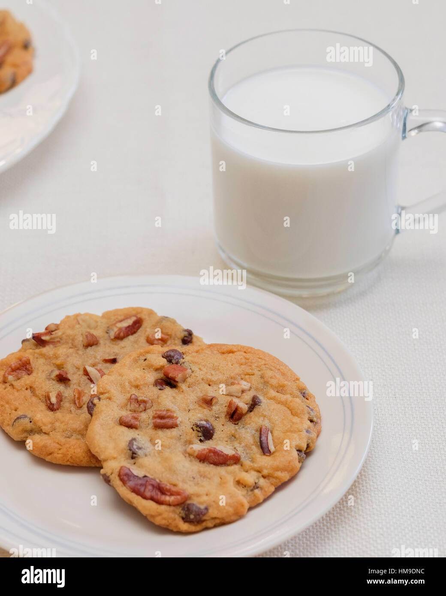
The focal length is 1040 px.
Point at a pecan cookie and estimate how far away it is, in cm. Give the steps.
Position in the image: (201, 431)
Edges: (88, 444), (319, 417)
Size in pixels = √((319 - 88)² + (444 - 417)²) = 233 px
Actual size ≈ 9.4 cm
Depth = focal length × actual size / size in pixels = 1040 × 9.4 / 233 = 42.0 cm
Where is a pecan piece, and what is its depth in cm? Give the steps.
Position in the image: (151, 488)
Edges: (118, 475), (186, 500)
Size in pixels = √((186 - 118)² + (500 - 475)²) = 72 px
Actual size ≈ 2.7 cm
Depth = focal length × actual size / size in pixels = 1040 × 2.7 / 72 = 39.0 cm
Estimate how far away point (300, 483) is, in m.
0.41
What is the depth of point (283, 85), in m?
0.51
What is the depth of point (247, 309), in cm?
49.3
